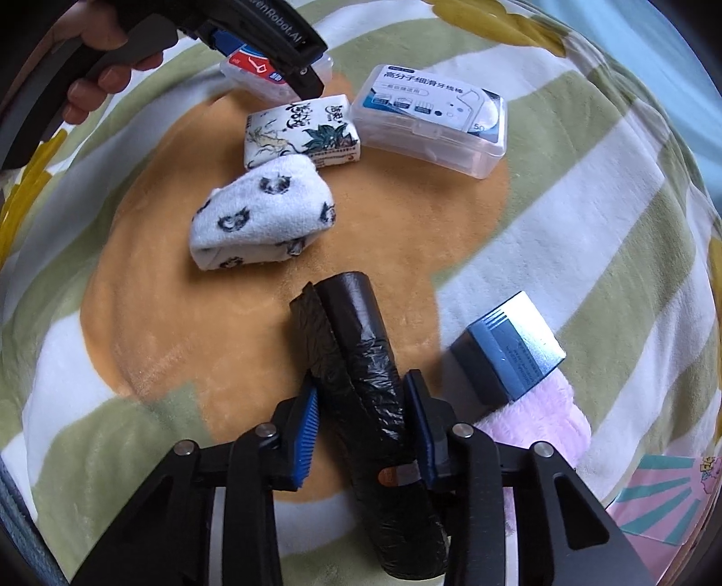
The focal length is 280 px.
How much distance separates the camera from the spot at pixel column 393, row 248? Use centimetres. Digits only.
13.9
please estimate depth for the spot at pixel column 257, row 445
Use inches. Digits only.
2.8
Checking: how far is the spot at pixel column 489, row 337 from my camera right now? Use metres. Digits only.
0.094
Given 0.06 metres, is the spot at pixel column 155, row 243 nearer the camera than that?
nope
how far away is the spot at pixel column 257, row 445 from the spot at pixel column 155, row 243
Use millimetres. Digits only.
133
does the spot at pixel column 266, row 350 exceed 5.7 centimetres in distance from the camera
yep
